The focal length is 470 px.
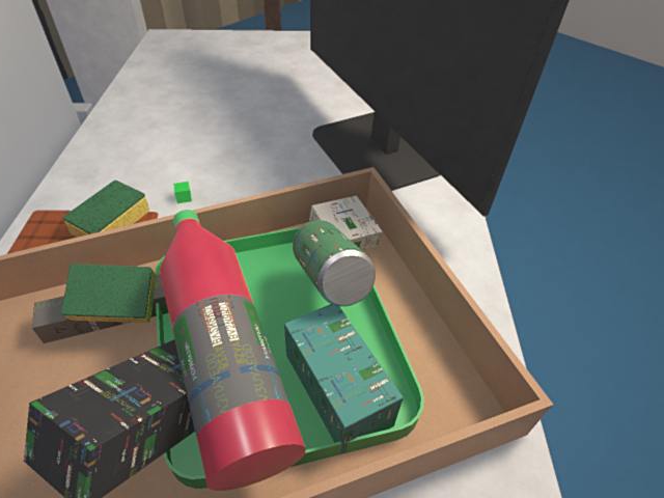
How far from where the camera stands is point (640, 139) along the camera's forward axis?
232.5 centimetres

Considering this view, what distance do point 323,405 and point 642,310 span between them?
5.029ft

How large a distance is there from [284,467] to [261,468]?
3.1 centimetres

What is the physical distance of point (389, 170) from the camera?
0.83m

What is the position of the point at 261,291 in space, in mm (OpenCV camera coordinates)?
(-97, 57, 644)

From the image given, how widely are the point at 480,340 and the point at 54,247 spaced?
542 millimetres

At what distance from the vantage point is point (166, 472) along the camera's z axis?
481mm

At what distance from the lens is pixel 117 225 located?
2.296ft

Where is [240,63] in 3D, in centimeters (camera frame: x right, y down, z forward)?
(-21.9, -43.9, 111.0)

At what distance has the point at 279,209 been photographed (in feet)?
2.30

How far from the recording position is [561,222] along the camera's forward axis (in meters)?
1.92

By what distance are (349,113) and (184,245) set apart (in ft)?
1.89

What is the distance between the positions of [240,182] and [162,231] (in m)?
0.21

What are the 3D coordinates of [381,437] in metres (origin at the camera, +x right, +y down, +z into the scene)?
(0.050, 0.195, 0.499)

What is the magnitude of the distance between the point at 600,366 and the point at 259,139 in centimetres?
123.9

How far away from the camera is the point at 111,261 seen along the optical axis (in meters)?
0.65

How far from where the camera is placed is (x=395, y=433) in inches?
19.72

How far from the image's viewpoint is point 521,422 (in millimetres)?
485
